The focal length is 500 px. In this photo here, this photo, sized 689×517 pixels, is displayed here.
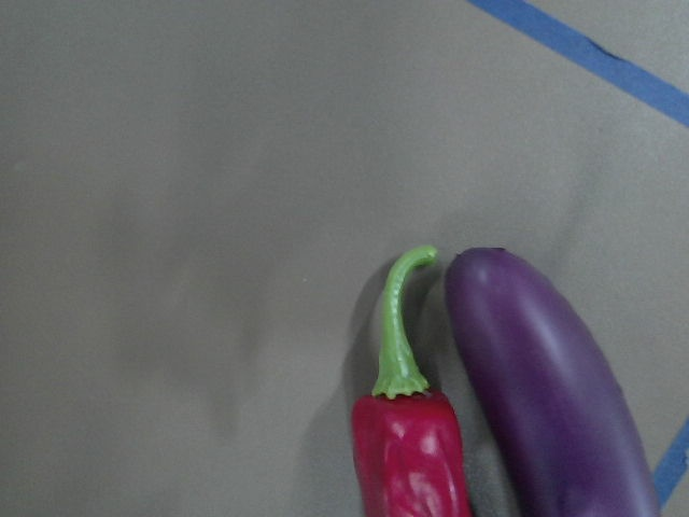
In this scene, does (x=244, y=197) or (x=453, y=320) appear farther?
(x=244, y=197)

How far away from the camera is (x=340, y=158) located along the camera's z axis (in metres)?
0.180

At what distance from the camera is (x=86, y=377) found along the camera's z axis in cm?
18.8

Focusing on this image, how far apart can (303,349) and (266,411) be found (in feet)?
0.089

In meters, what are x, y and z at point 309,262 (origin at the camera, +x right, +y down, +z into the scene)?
(-0.013, 0.001, 0.182)

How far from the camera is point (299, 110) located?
0.593 feet

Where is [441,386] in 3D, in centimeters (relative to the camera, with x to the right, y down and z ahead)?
(3.5, 4.5, 18.0)

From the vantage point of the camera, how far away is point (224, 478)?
0.186 metres

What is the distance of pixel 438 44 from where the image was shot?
177 millimetres

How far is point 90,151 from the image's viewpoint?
0.185 meters

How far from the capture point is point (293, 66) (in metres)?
0.180

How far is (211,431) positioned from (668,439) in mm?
165

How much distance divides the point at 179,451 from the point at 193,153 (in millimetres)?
111

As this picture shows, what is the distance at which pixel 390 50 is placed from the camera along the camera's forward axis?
17.8 centimetres

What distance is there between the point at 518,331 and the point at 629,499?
5.6 cm

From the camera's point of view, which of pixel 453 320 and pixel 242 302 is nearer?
pixel 453 320

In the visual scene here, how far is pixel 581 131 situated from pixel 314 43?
10.0 centimetres

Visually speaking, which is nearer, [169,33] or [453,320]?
[453,320]

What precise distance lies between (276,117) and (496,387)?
0.118 m

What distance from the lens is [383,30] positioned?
0.585 feet

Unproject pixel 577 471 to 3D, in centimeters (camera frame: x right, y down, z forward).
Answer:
(6.6, 6.0, 14.2)
